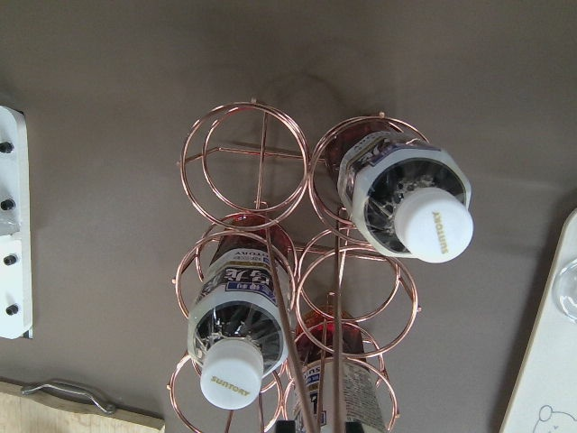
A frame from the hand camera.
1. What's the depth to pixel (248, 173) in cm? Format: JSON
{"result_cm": 40.6}
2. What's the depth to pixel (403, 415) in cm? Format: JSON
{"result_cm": 44.7}
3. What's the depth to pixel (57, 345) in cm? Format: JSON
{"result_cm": 48.7}
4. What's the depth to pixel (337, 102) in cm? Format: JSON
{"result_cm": 37.9}
